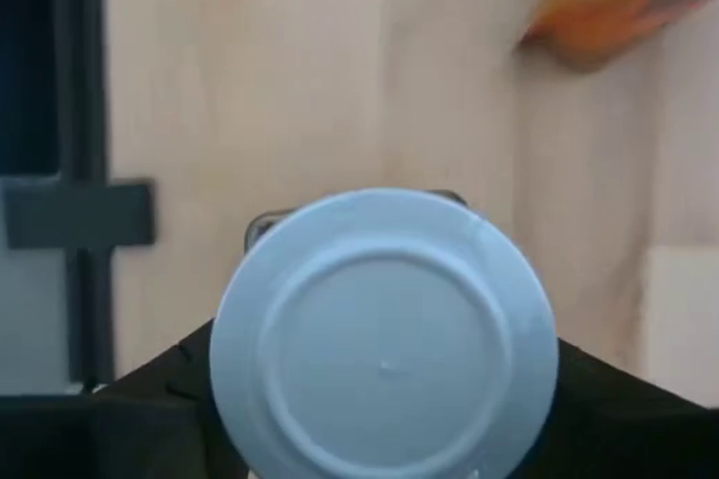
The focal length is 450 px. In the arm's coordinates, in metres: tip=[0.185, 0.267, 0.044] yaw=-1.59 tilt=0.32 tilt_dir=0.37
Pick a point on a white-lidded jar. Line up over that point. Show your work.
White-lidded jar: at (383, 332)
Where the gripper would land: (373, 307)
Offset right in the picture ≈ 0.003 m
Offset up in the picture ≈ 0.009 m, after correcting for the viewing angle (in raw pixels, the point is below the landing spot)
Picture right, in the arm's axes = (cos(yaw), sin(yaw)) = (cos(-1.59), sin(-1.59)) = (-0.019, -1.000)
Picture up, in the arm's axes = (-sin(yaw), cos(yaw)) = (1.000, -0.019)
Move = offset right · picture right + offset up · picture up = 0.003 · (-0.019, -1.000) + 0.009 · (1.000, -0.019) = (0.009, -0.003) m
Goal = tip + move = (0.185, 0.267) + (0.009, -0.003) = (0.194, 0.264) m
Length of the move = √(0.009² + (-0.003)²) = 0.009 m
Lined up to begin with (within 0.02 m)? 0.009 < 0.02, so yes
